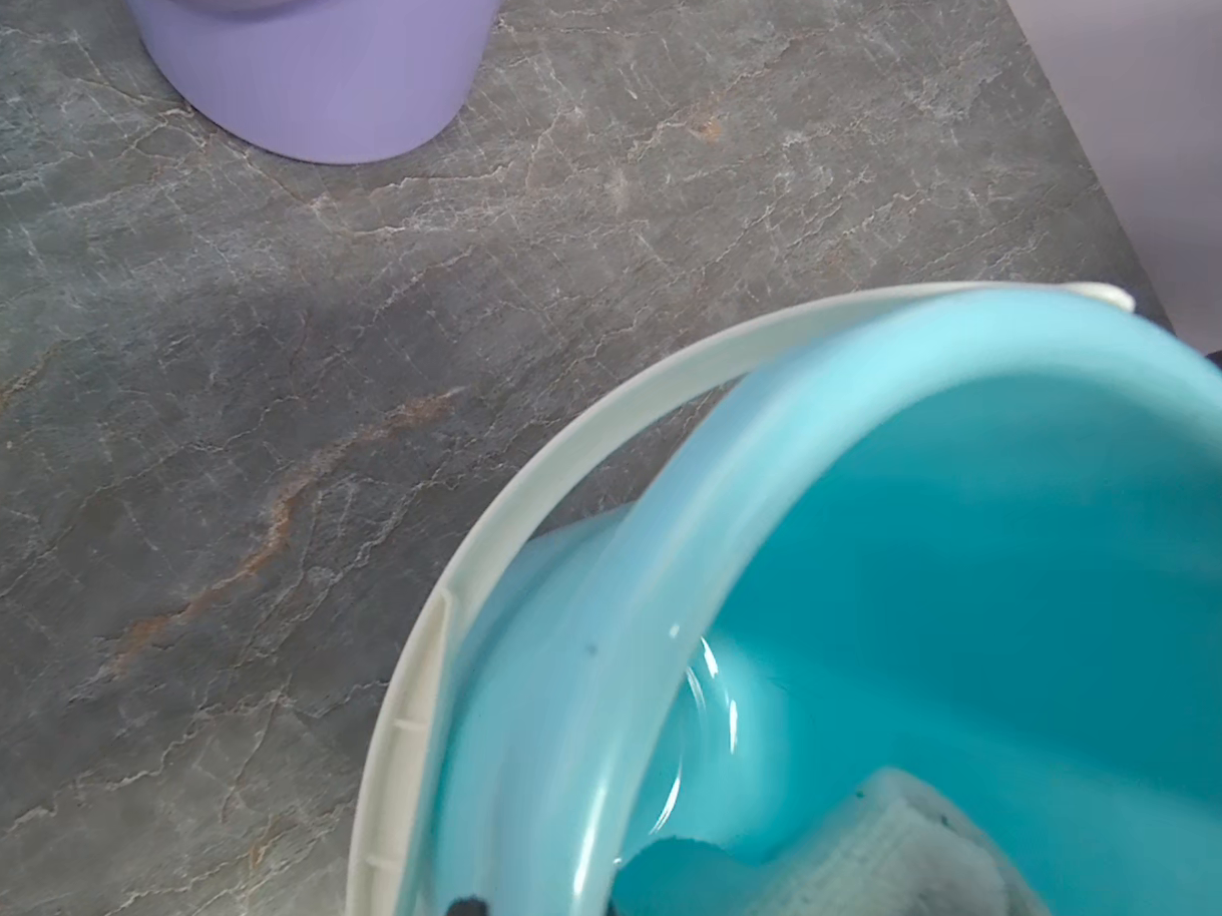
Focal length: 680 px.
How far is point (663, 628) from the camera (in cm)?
7.8
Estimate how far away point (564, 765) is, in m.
0.075
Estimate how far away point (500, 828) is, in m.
0.078
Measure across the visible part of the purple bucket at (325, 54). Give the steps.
Real size ≈ 13.6 cm
Opposite edges: (155, 62), (479, 62)
Apparent size = 479 − 155 = 324 px
